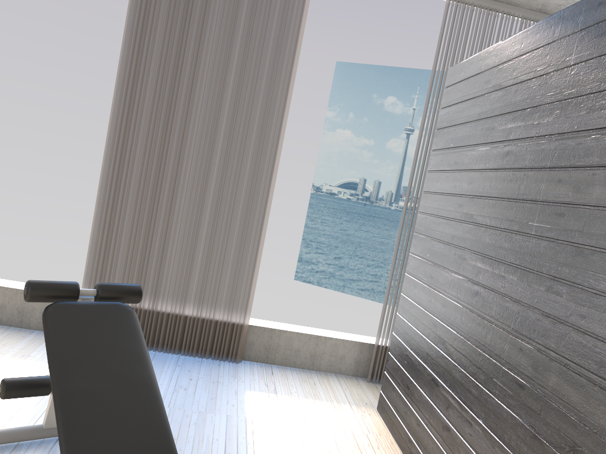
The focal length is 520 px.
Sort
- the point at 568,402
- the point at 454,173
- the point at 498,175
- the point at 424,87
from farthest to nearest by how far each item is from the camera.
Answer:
the point at 424,87, the point at 454,173, the point at 498,175, the point at 568,402

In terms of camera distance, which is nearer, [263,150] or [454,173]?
[454,173]

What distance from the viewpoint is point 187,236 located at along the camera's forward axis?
350cm

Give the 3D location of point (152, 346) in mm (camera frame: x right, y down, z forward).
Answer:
(-1021, 813, 3559)

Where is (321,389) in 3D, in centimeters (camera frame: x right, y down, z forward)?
(12, 107, 344)

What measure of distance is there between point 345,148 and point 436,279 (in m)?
31.8

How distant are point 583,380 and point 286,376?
90.1 inches

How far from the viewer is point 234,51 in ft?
11.3

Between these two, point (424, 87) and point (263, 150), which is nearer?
point (263, 150)

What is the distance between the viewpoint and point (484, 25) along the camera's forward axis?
3604mm

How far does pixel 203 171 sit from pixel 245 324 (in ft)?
3.56

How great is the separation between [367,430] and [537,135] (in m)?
1.85

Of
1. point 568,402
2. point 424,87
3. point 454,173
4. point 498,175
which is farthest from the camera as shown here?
point 424,87

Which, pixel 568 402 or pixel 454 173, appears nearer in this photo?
pixel 568 402

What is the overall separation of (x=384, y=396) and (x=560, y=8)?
110 inches

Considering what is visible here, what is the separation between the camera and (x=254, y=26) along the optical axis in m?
3.42

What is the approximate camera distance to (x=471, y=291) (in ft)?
7.68

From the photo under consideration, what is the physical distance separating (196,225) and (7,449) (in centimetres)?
172

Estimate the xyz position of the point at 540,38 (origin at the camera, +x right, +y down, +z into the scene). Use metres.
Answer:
(0.97, -0.77, 2.15)

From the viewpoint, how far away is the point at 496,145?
2363mm

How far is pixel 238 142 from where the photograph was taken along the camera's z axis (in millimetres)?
3479

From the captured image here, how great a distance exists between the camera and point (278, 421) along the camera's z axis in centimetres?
286

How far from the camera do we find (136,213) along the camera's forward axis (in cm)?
346
